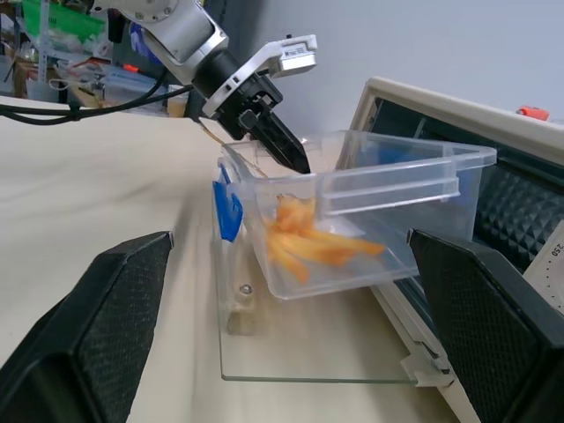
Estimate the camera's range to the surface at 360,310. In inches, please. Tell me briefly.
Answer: The surface at 360,310 has a depth from the camera of 12.0 in.
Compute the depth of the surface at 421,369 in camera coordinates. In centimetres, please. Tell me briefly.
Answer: Relative to the camera, the surface at 421,369 sits at a depth of 23.7 cm.
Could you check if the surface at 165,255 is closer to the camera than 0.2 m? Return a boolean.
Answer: True
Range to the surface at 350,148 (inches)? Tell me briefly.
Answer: The distance between the lens and the surface at 350,148 is 15.0 in.
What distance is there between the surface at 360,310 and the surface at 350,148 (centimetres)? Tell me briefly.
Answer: The surface at 360,310 and the surface at 350,148 are 17.5 cm apart.
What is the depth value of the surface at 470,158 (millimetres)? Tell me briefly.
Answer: The camera is separated from the surface at 470,158 by 195 mm.
